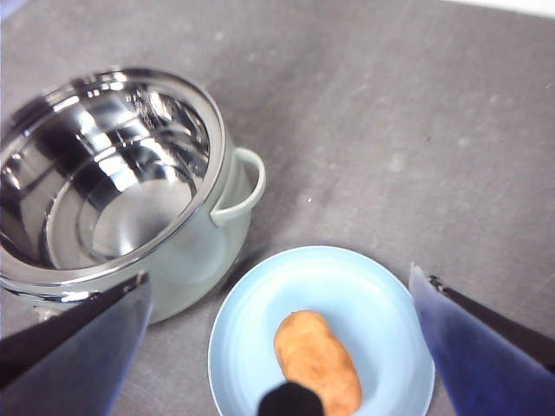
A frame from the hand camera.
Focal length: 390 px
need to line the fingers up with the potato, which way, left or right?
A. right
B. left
A

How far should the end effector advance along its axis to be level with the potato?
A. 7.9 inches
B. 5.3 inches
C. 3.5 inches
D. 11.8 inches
B

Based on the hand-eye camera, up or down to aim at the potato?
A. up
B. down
B

